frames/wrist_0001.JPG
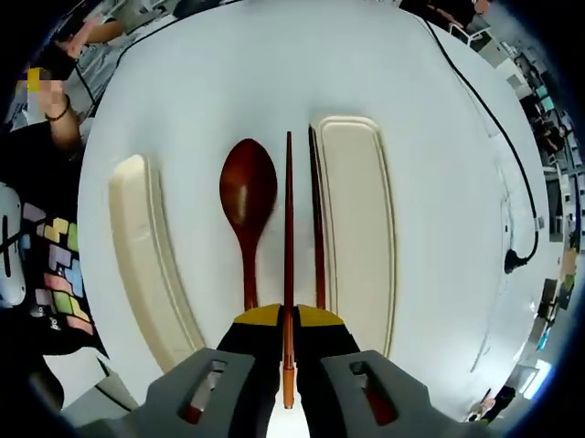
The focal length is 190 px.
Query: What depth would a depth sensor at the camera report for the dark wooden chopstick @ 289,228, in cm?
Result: ~12.9 centimeters.
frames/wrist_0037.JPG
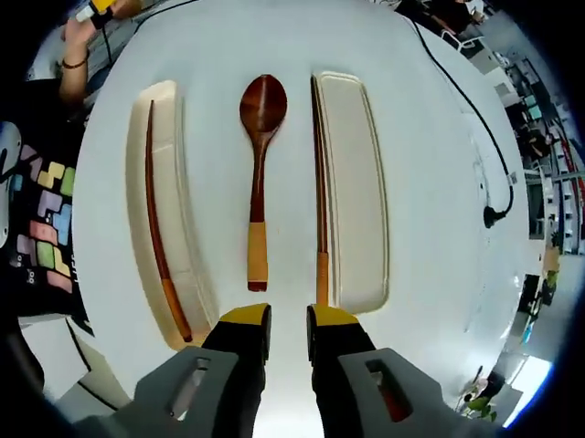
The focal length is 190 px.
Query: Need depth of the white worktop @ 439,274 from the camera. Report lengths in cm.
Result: ~16.9 centimeters.
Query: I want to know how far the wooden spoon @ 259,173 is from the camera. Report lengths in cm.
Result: ~14.0 centimeters.
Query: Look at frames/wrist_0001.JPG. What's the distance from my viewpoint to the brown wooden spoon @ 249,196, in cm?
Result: ~12.0 centimeters.
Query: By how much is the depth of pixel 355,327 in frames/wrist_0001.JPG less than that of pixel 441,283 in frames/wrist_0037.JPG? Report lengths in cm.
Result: 4.0 centimeters.
